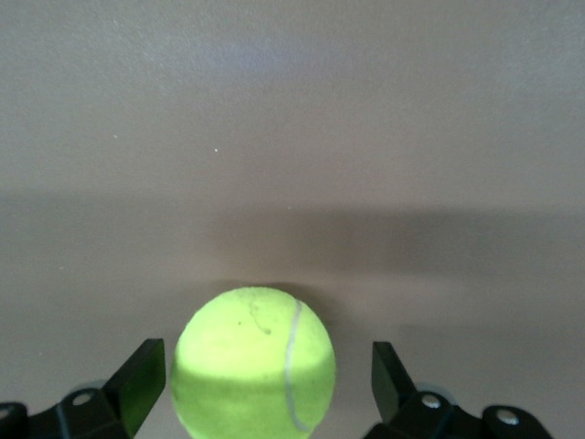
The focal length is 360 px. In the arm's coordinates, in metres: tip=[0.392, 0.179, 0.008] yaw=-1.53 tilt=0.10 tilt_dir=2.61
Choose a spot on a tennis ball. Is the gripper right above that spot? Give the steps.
Tennis ball: at (253, 362)
Spot straight below the gripper: (271, 349)
Error right in the image ≈ -0.002 m
Error up in the image ≈ 0.014 m (measured parallel to the ground, though from here the point appears below the landing spot)
Image right, in the arm's axes = (cos(yaw), sin(yaw)) = (cos(-1.53), sin(-1.53)) = (0.041, -0.999)
Image up, in the arm's axes = (-sin(yaw), cos(yaw)) = (0.999, 0.041)
Move = error right × image right + error up × image up = -0.002 × (0.041, -0.999) + 0.014 × (0.999, 0.041) = (0.014, 0.003) m
Goal = tip + move = (0.392, 0.179) + (0.014, 0.003) = (0.406, 0.182) m
Distance to move = √(0.014² + 0.003²) = 0.014 m
Lined up (within 0.02 m)? 0.014 < 0.02, so yes
